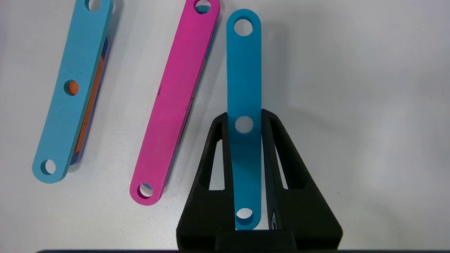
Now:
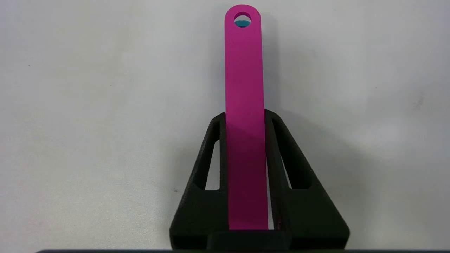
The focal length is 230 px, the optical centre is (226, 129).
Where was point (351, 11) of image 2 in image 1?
out of view
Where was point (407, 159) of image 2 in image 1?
out of view
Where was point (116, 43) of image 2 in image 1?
out of view
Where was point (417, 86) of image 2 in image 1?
out of view
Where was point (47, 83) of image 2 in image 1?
out of view
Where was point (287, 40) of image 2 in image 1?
out of view
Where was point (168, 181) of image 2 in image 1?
out of view
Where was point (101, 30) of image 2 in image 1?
out of view
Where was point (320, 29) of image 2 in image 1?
out of view
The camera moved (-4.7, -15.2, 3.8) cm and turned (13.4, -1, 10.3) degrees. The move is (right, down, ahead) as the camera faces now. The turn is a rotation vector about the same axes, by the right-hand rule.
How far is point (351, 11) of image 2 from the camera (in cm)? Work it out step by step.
In image 1: out of view, so can't triangulate
Depth by eye ≈ 14.1 cm
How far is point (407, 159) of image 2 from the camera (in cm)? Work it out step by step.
In image 1: out of view, so can't triangulate
Depth by eye ≈ 12.4 cm
